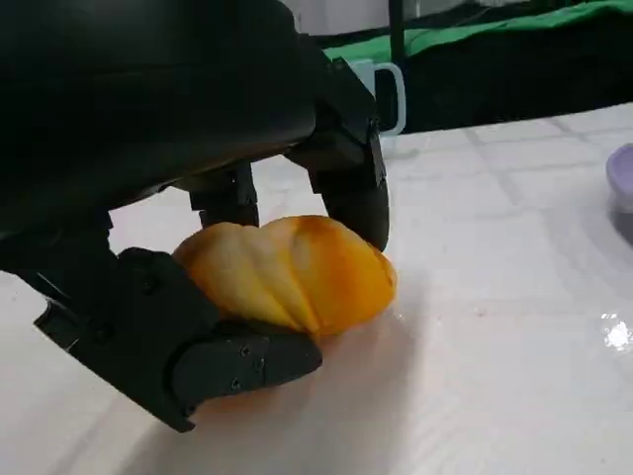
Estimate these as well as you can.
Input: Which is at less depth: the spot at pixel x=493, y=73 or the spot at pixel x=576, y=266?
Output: The closer one is the spot at pixel x=576, y=266.
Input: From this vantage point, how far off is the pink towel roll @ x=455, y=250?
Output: I can't spot any pink towel roll.
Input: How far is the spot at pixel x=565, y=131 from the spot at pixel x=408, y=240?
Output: Around 295 millimetres, point to point.
